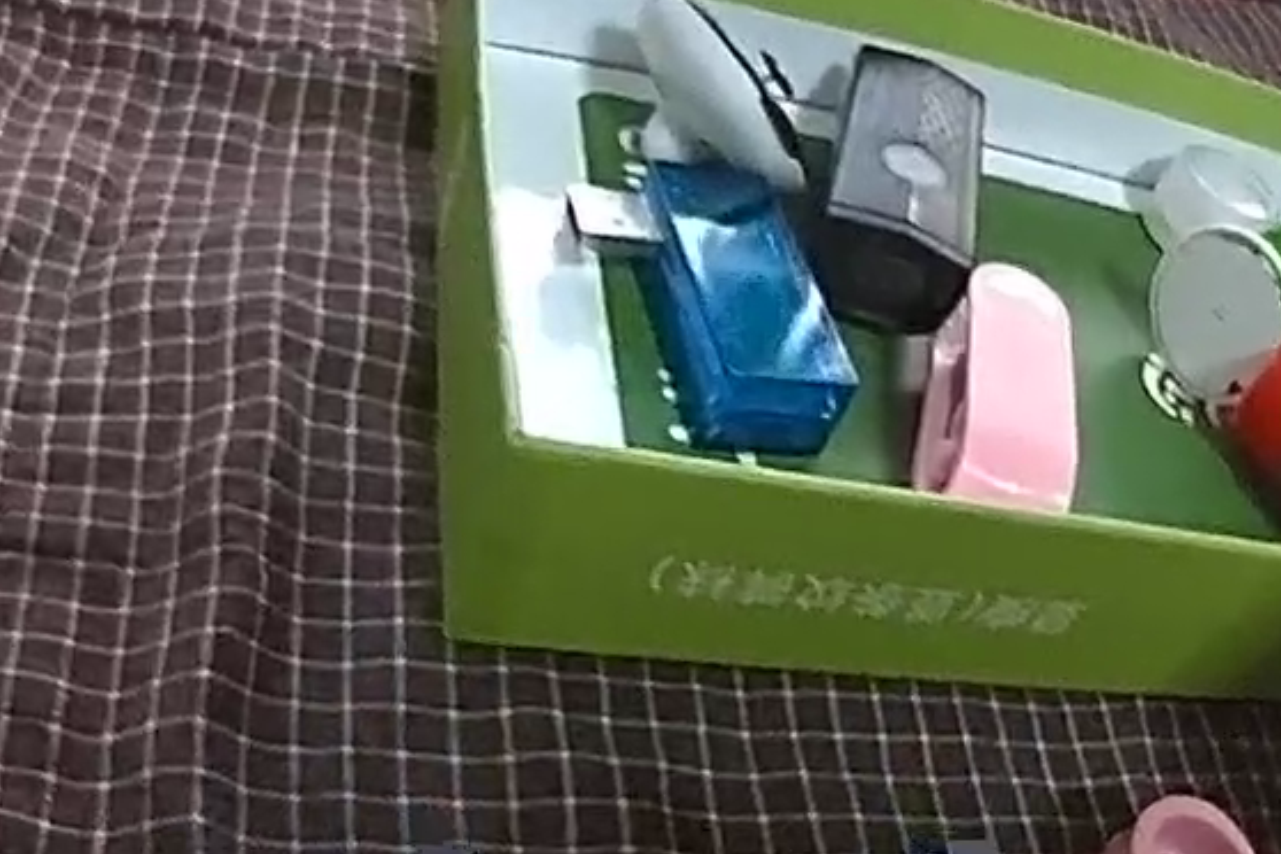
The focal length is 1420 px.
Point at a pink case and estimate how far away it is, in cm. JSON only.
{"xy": [999, 423], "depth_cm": 19.6}
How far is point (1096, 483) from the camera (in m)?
0.232
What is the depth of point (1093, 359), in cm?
25.6
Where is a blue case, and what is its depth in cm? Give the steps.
Pixel: (758, 361)
Edge pixels: (658, 329), (815, 284)
Span in pixels = sqrt((815 - 658)**2 + (329 - 284)**2) = 163 px
Actual span ~ 2.5 cm
Distance = focal length * actual span / span in pixels = 1420 * 2.5 / 163 = 21.8 cm
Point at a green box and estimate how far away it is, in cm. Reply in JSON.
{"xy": [604, 538], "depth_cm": 15.7}
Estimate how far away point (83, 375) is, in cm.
18.6
